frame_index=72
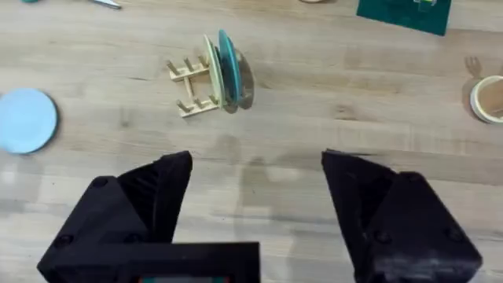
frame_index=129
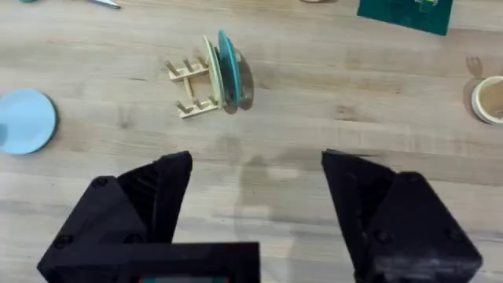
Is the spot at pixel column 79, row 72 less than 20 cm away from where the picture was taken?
no
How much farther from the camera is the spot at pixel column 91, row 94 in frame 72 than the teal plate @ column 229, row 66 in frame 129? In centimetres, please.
10.7
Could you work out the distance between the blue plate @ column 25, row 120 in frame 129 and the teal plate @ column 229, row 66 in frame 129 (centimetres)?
38.1
